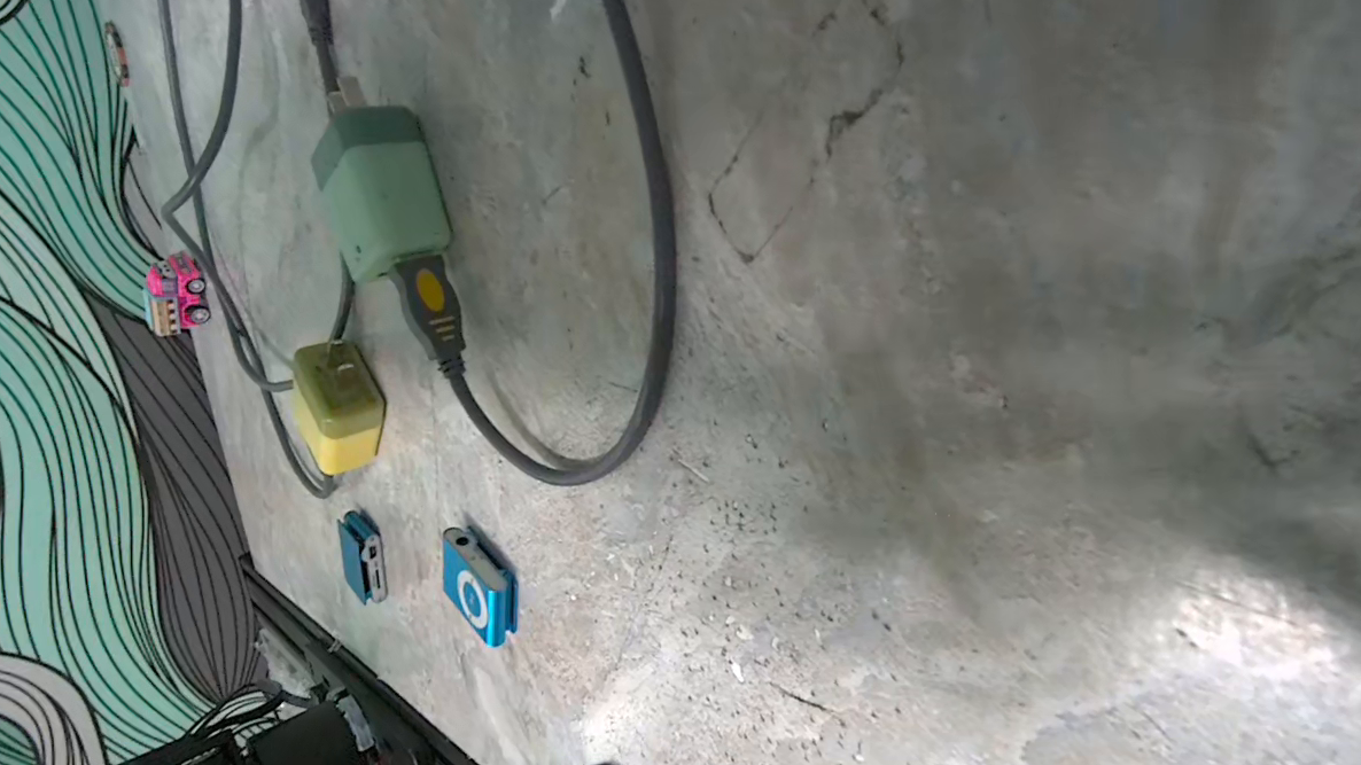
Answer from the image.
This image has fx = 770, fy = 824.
Exceeds 7 cm in width: the yellow charger located at (335, 408)?
Answer:
No
Estimate, in the real 3D scene, the distance from the yellow charger located at (335, 408) to the green charger located at (380, 195).
Answer:
roughly 12.5 cm
Find the depth of the yellow charger located at (335, 408).
Answer:
I'd estimate 34.4 cm.
